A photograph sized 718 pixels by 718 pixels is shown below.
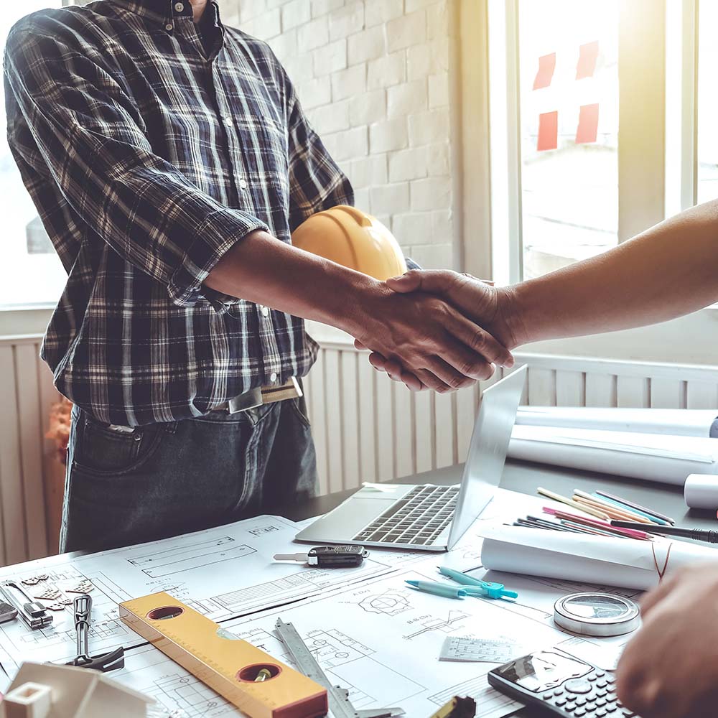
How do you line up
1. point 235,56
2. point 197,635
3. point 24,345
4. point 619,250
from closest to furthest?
point 197,635 < point 619,250 < point 235,56 < point 24,345

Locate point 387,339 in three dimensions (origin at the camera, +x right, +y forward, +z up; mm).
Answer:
(47, 1273, 32)

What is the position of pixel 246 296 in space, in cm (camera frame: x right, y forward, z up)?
(-17, 116, 9)

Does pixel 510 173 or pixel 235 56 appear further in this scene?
pixel 510 173

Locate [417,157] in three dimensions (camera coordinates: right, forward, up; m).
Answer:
(0.18, 2.41, 0.64)

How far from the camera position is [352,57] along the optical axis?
8.50 ft

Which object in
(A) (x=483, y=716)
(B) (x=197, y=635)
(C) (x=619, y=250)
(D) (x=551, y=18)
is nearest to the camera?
(A) (x=483, y=716)

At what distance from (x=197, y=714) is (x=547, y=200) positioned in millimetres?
1955

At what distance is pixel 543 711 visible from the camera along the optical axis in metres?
0.61

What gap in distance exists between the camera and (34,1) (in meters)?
2.82

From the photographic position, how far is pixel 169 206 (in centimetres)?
112

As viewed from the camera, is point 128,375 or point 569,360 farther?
point 569,360

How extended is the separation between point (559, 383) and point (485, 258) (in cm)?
46

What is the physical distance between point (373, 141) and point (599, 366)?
111cm

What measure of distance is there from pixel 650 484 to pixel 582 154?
116 cm

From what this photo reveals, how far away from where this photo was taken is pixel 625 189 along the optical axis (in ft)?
6.32

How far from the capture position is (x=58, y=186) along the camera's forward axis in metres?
1.25

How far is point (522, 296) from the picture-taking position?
1.26m

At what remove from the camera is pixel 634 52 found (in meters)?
1.88

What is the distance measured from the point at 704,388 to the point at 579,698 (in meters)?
1.32

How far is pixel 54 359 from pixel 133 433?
0.19m

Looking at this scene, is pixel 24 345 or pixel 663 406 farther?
pixel 24 345

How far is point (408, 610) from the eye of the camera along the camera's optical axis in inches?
32.4
